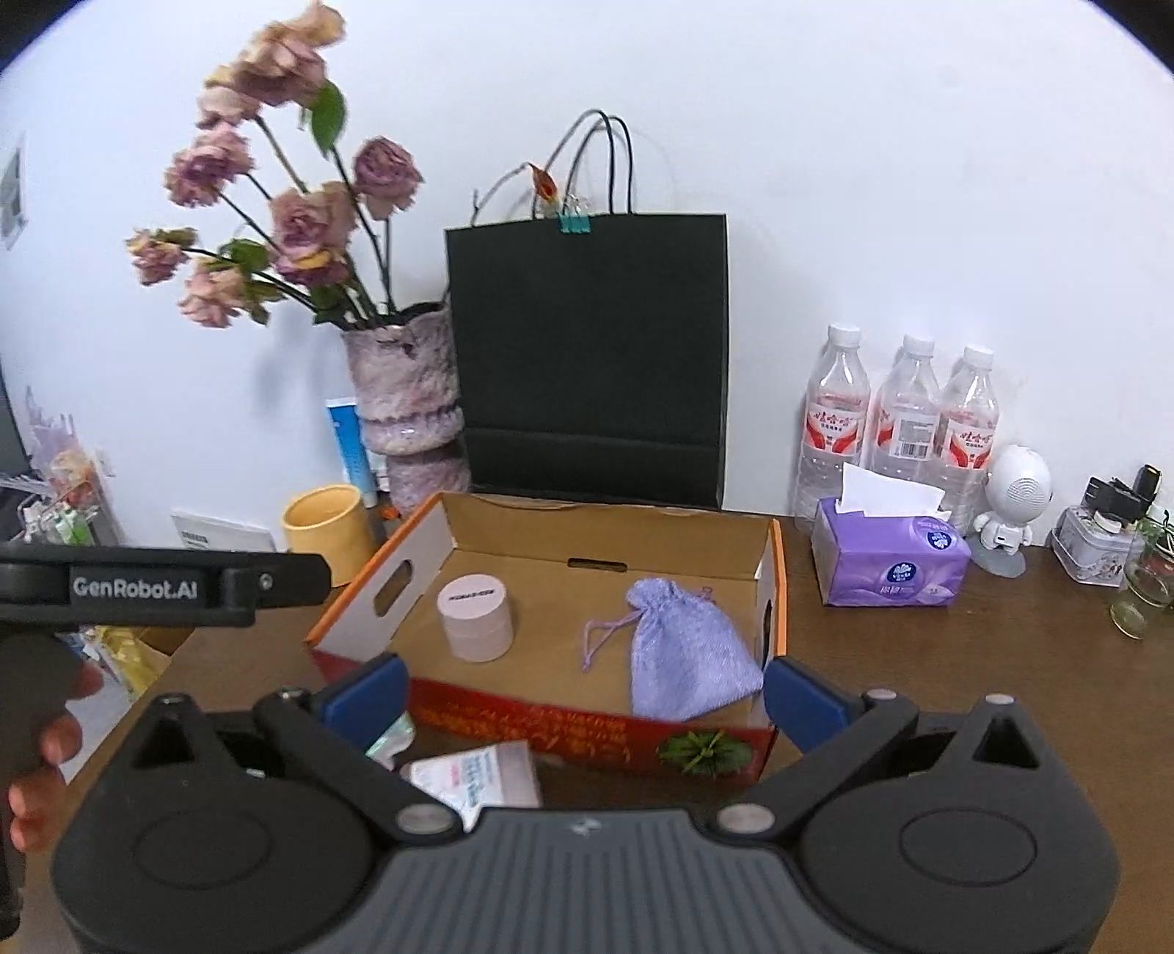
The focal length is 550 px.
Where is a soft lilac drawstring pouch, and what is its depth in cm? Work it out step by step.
Location: (690, 660)
Opposite edges: (631, 688), (725, 614)
Span in pixels = sqrt((725 - 631)^2 + (688 - 614)^2) = 120 px
Actual span ≈ 8.9 cm
Depth = focal length * actual span / span in pixels = 550 * 8.9 / 120 = 40.8 cm
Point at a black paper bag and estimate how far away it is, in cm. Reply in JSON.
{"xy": [593, 343], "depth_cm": 44.7}
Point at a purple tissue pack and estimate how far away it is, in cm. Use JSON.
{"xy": [870, 561], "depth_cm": 42.3}
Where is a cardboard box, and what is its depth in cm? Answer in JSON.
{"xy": [569, 561], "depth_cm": 53.9}
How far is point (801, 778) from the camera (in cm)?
6.4
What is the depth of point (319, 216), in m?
0.360
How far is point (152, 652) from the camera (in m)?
1.044
